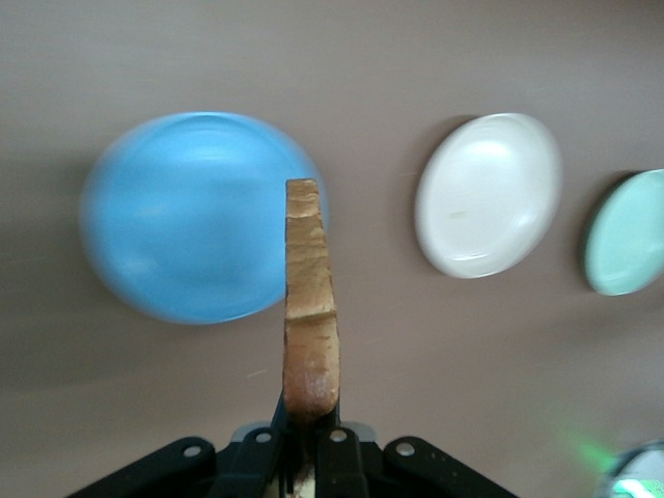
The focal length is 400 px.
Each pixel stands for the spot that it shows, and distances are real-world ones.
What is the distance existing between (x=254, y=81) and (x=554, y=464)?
35.01 inches

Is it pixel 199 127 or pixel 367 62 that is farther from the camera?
pixel 367 62

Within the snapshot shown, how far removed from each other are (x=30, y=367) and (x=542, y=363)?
2.313 feet

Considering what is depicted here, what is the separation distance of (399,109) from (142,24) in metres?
0.251

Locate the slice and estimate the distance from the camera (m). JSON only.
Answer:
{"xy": [309, 301], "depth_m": 0.137}

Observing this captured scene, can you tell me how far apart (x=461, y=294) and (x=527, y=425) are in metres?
0.351

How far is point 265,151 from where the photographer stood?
1.232ft

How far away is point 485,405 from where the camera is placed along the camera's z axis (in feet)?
2.135

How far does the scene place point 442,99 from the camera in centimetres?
44.4

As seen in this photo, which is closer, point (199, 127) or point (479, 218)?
point (199, 127)

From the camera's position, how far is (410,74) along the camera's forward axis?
42.0cm

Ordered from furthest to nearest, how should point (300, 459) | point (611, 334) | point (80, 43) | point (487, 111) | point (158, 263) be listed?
point (611, 334), point (487, 111), point (158, 263), point (80, 43), point (300, 459)

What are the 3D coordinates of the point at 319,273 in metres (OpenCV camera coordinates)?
(-0.006, 0.007, 0.147)

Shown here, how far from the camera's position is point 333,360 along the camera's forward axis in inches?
4.97

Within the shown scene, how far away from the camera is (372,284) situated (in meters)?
0.490

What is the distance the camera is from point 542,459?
0.775 m

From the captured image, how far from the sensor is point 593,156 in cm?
55.8

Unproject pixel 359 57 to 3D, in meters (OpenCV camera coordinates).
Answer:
(0.024, -0.193, 0.394)
